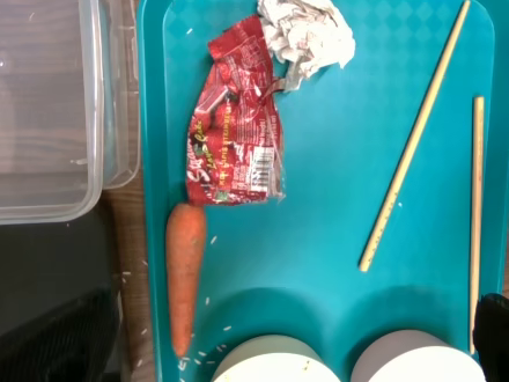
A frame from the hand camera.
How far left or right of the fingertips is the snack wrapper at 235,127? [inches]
Roughly 1.8 in left.
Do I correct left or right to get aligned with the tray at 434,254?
The answer is right.
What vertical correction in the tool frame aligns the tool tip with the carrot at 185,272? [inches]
The TCP, moving up or down in the gripper frame to center on the carrot at 185,272, needs to go 4.8 in down.
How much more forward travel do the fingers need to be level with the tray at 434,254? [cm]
About 20.3 cm along the axis.
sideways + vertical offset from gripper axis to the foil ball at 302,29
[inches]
Move the gripper 0.1 in right and 1.9 in up.
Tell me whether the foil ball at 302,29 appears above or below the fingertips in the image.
The foil ball at 302,29 appears above the fingertips in the image.
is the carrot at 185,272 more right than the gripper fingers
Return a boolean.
False
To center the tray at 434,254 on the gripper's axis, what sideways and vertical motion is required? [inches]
The alignment correction needed for the tray at 434,254 in the gripper frame is 4.9 in right and 5.6 in down.
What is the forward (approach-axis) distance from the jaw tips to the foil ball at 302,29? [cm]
The foil ball at 302,29: 19.4 cm.
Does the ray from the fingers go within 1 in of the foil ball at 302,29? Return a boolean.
False
